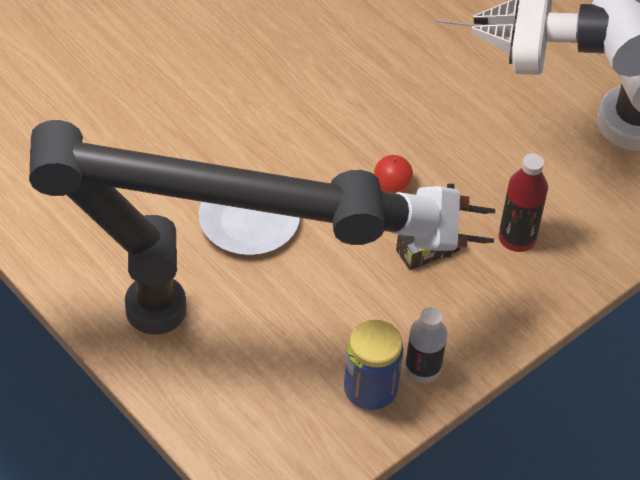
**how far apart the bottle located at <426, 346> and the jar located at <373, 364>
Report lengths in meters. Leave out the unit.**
0.1

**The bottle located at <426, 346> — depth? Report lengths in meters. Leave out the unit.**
2.4

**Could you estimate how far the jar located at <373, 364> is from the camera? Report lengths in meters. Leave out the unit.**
2.4

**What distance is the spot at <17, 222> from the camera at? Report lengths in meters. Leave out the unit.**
2.6

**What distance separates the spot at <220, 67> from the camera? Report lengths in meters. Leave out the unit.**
2.8

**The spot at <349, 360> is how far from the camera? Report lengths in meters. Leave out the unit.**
2.4

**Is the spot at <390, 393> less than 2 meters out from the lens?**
No

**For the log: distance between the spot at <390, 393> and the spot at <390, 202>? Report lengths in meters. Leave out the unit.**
0.3

